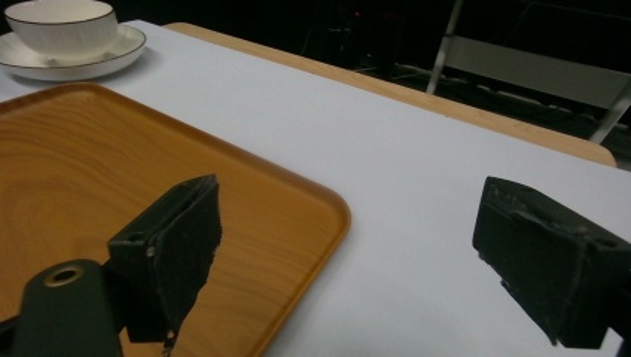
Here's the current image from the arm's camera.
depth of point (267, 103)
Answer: Around 40.2 cm.
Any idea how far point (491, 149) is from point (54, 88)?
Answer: Around 50.2 cm.
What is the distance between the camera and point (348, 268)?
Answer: Around 22.9 cm.
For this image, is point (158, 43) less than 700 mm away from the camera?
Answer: Yes.
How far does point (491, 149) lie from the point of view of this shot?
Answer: Around 36.3 cm.
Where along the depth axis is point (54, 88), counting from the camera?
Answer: Around 36.7 cm.
